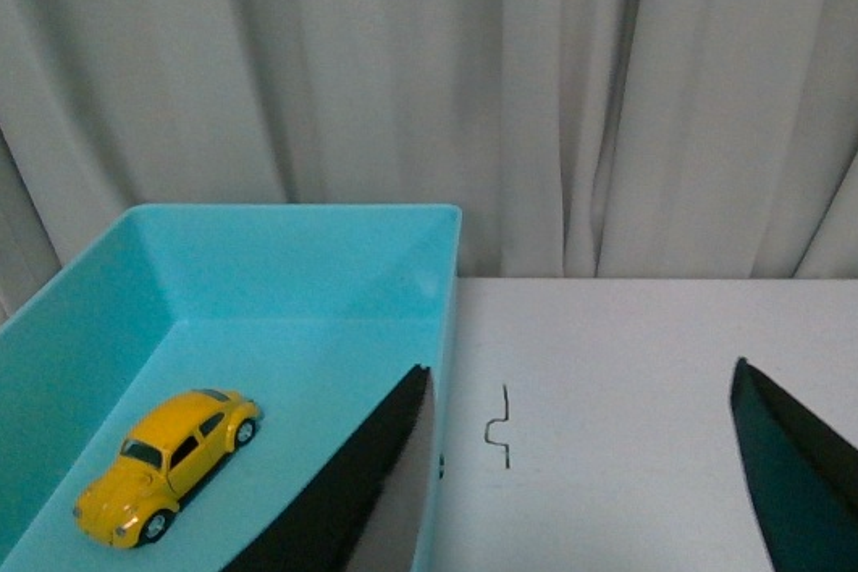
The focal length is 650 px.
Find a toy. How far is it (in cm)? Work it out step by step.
Pixel: (178, 443)
Opposite edges: (130, 431), (192, 488)
Apparent size = √((192 - 130)² + (488 - 431)²) = 84 px
Physical size ≈ 4.7 cm
Depth = focal length · physical size / apparent size = 650 · 4.7 / 84 = 36.4 cm
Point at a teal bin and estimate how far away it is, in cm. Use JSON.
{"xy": [304, 309], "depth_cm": 50.4}
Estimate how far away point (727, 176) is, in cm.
49.8
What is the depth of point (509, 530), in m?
0.36
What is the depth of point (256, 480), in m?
0.38
